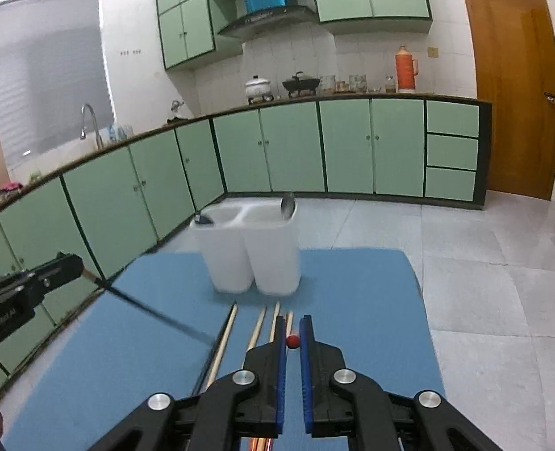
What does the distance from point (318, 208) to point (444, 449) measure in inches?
75.15

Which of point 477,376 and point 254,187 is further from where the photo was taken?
point 254,187

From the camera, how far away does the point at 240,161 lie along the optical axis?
7.317ft

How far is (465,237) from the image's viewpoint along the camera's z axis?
4.264 feet

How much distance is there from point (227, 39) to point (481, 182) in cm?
233.9

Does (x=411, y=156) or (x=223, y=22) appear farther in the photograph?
(x=223, y=22)

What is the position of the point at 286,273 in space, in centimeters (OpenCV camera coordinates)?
(1.3, 6.7, 37.8)

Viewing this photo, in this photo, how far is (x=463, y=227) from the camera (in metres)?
1.395

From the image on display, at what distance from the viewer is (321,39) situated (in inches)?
76.68

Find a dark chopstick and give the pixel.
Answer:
(158, 315)

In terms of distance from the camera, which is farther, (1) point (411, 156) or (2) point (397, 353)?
(1) point (411, 156)

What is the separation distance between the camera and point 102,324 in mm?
387

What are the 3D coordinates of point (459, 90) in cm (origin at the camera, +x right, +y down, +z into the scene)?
(142.9, -113.7, 165.4)

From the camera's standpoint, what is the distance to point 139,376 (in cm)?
28.4

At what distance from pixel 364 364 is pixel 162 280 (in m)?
0.386

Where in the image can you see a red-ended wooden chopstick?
(292, 340)

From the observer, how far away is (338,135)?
70.67 inches

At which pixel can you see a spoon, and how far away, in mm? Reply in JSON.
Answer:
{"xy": [287, 207], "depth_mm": 381}

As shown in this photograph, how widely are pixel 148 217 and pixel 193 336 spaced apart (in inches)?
59.22

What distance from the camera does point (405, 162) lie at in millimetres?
1670

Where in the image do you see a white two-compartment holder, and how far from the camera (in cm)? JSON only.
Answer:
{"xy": [251, 256], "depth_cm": 37.6}

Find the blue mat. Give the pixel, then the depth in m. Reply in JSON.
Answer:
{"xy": [359, 288], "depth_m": 0.382}
